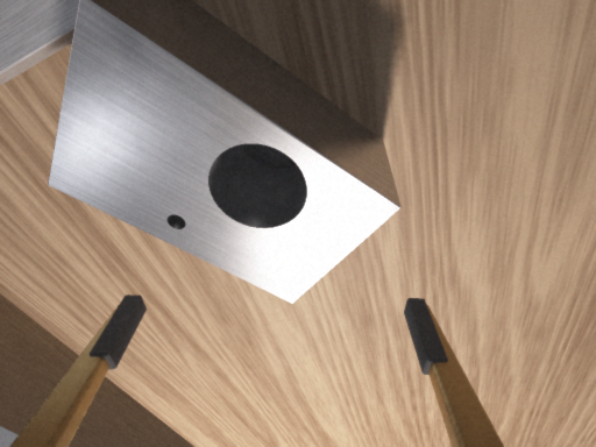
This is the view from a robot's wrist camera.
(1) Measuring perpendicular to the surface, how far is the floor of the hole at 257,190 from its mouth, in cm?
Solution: 5.7
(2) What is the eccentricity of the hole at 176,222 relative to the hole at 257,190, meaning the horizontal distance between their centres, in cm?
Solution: 4.6
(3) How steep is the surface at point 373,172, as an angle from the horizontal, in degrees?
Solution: 90
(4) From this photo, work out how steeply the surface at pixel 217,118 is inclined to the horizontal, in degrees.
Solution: 0
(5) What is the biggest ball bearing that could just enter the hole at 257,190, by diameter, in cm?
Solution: 4.3
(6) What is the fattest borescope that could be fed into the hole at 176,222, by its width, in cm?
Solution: 0.9
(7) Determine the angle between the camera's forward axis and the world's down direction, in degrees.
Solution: 39
